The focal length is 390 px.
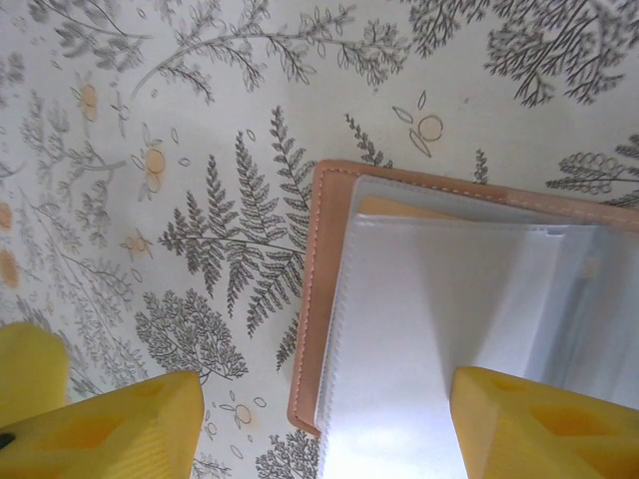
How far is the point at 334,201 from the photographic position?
0.131 meters

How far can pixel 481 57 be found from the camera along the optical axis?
0.105m

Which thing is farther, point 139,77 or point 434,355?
point 139,77

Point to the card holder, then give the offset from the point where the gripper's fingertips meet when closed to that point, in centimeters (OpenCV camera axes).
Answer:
[306,299], offset (-0.7, -1.3, 5.0)

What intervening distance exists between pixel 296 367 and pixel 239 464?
0.071 metres

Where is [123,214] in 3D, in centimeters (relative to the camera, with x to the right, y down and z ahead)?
(-10.1, -1.3, 19.7)

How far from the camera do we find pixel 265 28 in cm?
13.7

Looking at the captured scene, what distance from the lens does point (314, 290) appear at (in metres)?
0.141

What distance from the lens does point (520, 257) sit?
101 mm

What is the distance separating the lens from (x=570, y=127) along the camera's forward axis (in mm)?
97

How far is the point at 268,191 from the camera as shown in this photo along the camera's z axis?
14.8 centimetres

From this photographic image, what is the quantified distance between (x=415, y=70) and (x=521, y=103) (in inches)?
1.22

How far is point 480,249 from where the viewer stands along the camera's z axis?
0.337ft

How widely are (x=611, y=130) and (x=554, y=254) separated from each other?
33 mm

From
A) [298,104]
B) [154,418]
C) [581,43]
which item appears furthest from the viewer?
[298,104]

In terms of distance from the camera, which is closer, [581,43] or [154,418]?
[154,418]

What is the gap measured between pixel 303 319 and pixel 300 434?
0.053 meters

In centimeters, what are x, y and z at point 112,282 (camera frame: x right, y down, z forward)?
(-11.5, 2.4, 21.2)
